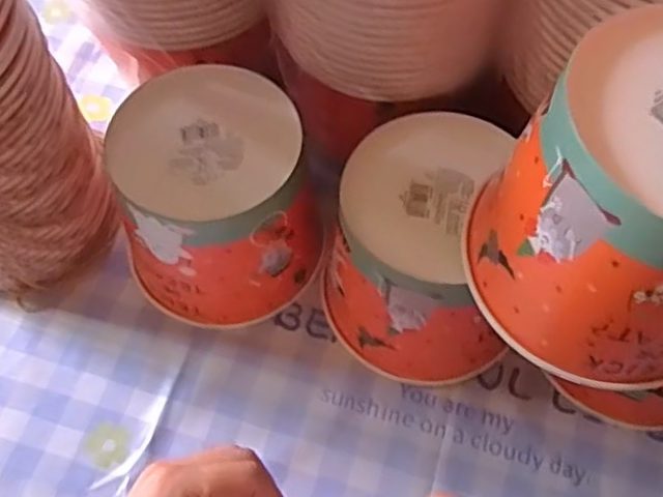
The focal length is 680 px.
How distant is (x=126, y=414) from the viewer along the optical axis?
50.4cm

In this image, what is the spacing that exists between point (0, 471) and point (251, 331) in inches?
7.92

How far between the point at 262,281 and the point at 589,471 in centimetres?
27.2

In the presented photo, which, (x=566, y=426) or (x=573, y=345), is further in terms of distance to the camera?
(x=566, y=426)

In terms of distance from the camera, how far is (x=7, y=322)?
535 millimetres

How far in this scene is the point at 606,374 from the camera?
36.1cm

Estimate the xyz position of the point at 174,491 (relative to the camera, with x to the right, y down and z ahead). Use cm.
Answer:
(-6.7, 10.4, 29.2)

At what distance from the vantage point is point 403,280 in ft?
1.384

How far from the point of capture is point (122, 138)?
0.463m

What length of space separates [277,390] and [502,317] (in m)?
0.201

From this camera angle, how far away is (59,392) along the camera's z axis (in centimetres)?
51.0

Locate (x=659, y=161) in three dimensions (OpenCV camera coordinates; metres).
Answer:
(0.139, -0.037, 0.289)

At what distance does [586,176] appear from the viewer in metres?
0.286

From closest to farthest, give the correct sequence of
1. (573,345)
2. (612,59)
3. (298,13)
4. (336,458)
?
(612,59) < (573,345) < (298,13) < (336,458)

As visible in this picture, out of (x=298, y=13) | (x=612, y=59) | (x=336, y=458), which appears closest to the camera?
(x=612, y=59)

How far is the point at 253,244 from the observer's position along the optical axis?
0.460 meters

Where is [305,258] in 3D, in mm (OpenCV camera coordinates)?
(-20, 8, 527)

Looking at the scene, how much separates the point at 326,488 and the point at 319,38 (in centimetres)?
30.6

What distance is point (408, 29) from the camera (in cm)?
41.5

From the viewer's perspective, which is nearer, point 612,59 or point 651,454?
point 612,59

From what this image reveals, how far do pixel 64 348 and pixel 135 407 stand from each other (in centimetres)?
7.5

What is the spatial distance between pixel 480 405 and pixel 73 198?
34.5 cm

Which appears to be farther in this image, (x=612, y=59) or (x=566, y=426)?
(x=566, y=426)
